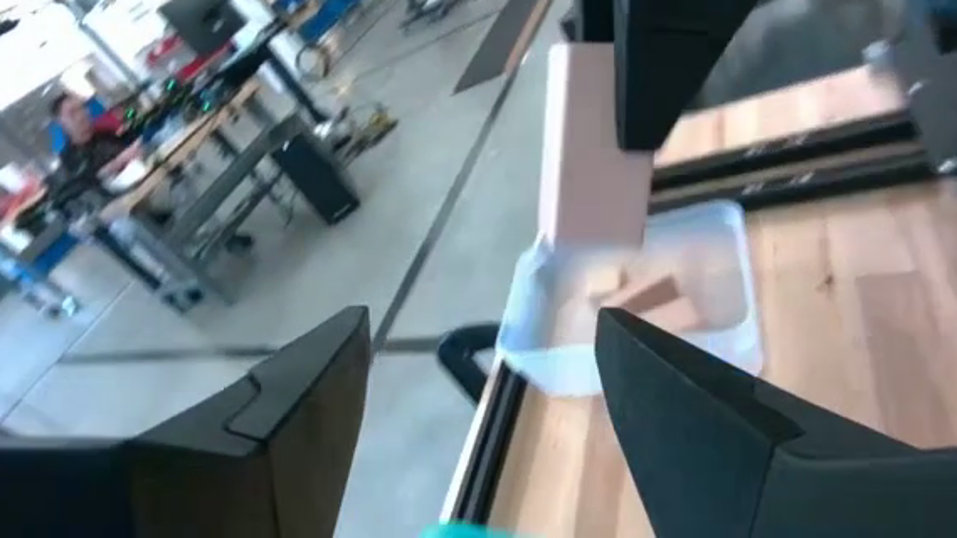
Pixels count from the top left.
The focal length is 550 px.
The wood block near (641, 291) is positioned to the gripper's right.
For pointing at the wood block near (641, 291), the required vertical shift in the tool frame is down.
